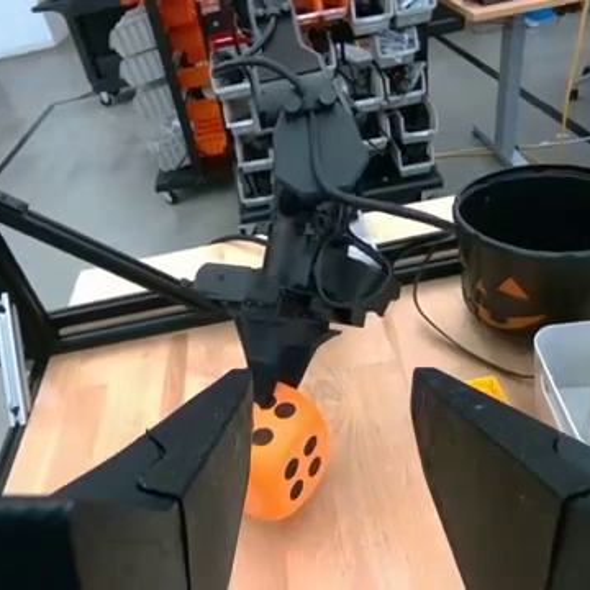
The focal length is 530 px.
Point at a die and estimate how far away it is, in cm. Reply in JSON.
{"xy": [289, 426], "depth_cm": 40.3}
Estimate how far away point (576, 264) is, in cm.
44.6
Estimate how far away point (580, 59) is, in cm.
322.4
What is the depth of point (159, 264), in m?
0.787
